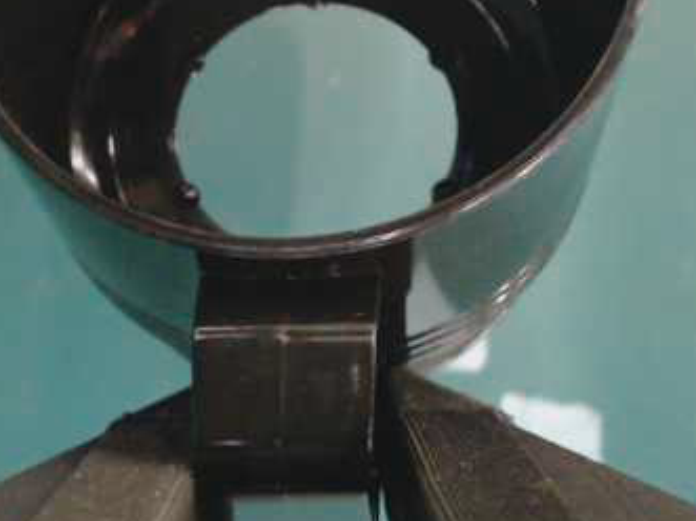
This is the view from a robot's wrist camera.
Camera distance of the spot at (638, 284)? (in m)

0.250 metres.

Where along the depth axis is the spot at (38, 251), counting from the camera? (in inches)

10.0 inches.

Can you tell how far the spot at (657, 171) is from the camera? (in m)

0.257 metres.

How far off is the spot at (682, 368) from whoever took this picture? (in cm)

24.5 centimetres.

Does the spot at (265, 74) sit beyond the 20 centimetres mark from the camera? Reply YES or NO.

YES.

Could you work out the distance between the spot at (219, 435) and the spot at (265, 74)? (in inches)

6.1 inches.

